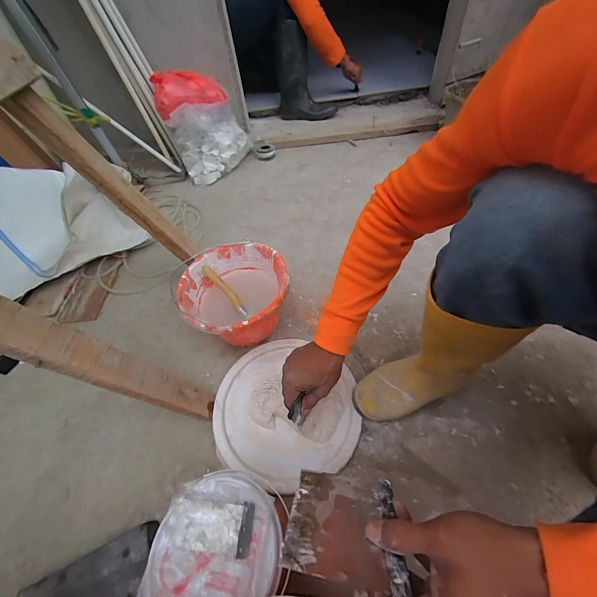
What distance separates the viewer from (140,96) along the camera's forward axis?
3.368 feet

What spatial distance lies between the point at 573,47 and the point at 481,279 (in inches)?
5.99

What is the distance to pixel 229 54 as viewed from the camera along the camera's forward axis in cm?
111.8

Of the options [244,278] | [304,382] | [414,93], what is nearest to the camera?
[304,382]

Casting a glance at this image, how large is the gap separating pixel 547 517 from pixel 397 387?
11.24 inches

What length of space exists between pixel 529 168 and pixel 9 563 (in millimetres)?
875

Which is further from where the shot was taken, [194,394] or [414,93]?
[414,93]

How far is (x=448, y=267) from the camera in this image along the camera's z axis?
27.9 cm

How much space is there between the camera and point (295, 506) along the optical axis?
283 mm

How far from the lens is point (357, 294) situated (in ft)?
1.370

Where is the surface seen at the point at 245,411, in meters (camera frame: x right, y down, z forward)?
(-0.109, 0.230, 0.567)

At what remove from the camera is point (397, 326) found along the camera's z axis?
0.681m

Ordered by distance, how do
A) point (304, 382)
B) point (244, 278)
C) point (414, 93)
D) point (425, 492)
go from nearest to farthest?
1. point (304, 382)
2. point (425, 492)
3. point (244, 278)
4. point (414, 93)

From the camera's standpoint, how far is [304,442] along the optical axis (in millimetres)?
531

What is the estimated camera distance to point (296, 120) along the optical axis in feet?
4.537

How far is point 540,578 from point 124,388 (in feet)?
1.640

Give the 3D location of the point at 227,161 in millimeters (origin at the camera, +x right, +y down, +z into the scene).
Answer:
(-292, -565, 1144)

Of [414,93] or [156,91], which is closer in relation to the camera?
[156,91]

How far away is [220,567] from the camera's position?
32.1 centimetres

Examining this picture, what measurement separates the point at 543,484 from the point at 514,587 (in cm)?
39.1

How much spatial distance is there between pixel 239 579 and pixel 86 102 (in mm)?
1481

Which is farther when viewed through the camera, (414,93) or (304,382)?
(414,93)

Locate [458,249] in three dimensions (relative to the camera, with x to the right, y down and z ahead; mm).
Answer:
(148, -45, 257)
